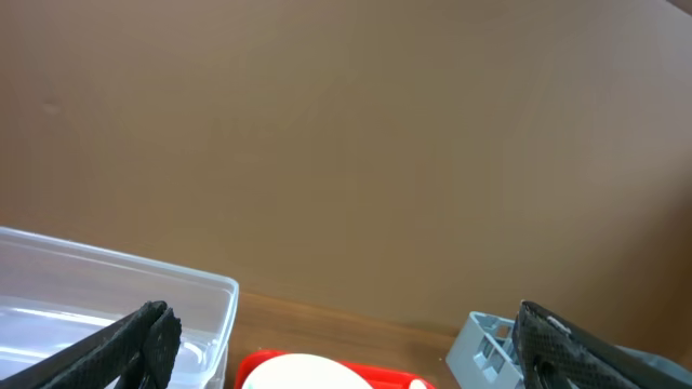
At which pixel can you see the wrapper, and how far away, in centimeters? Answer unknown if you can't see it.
unknown

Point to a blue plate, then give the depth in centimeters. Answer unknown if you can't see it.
unknown

Is distance camera to point (362, 178) smaller than 30 cm? Reply YES or NO.
NO

Is the gap between the camera and point (558, 50) smaller than 30 cm? Reply YES or NO.
NO

